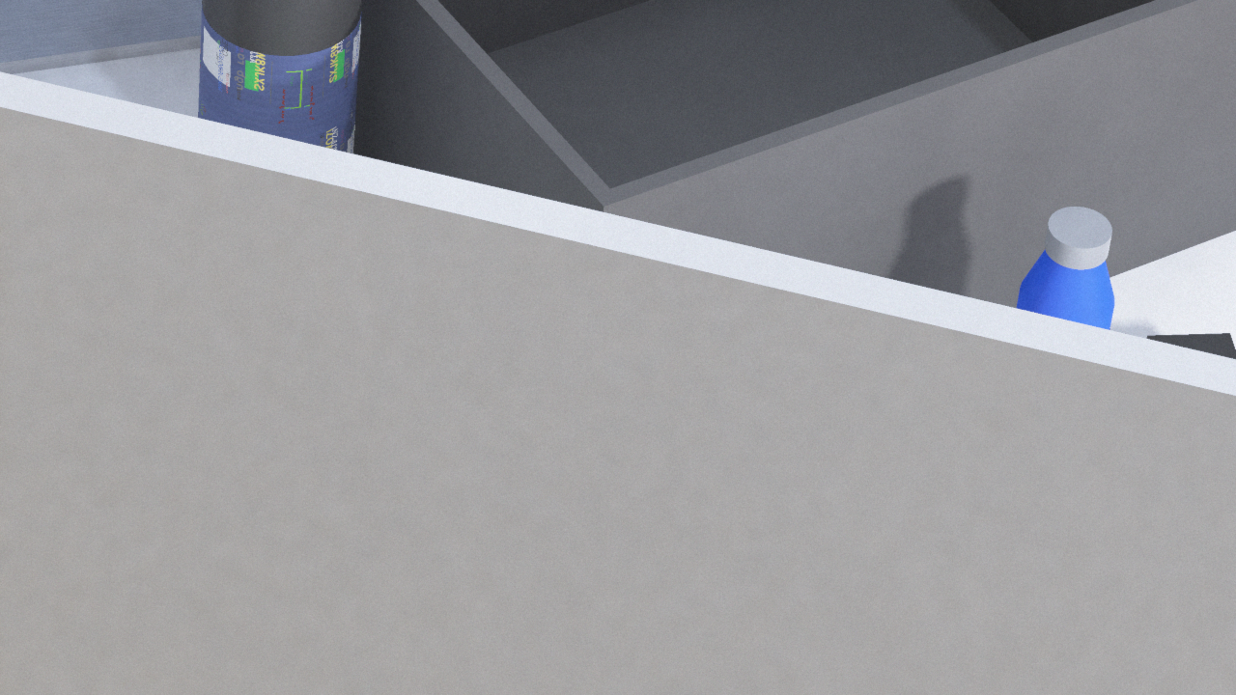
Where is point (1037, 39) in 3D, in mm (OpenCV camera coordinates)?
(222, -163, 2664)

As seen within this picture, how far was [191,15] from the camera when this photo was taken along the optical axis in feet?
8.593

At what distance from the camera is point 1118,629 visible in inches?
77.43

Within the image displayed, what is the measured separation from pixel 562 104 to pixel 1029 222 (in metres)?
0.271

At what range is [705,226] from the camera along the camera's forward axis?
2333 mm

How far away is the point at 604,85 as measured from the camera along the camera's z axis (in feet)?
8.574

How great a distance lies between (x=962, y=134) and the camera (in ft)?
7.863

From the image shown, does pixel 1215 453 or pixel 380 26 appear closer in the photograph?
pixel 1215 453

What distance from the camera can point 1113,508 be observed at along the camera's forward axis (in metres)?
1.927

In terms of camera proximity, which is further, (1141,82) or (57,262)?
(1141,82)

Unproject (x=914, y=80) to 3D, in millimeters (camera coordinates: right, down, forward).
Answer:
(155, -140, 2637)

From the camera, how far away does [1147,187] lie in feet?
8.224

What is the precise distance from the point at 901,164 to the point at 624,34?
0.302 meters

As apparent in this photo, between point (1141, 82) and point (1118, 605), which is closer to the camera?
point (1118, 605)

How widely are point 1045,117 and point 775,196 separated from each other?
0.158 m

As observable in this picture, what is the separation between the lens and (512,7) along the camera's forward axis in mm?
2613

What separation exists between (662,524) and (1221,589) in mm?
222

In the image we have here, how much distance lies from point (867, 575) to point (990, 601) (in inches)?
1.94

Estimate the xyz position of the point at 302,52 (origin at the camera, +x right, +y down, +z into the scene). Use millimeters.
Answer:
(-149, -139, 2377)

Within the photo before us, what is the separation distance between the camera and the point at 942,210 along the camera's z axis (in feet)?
7.958

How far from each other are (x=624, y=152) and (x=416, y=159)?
0.556 ft
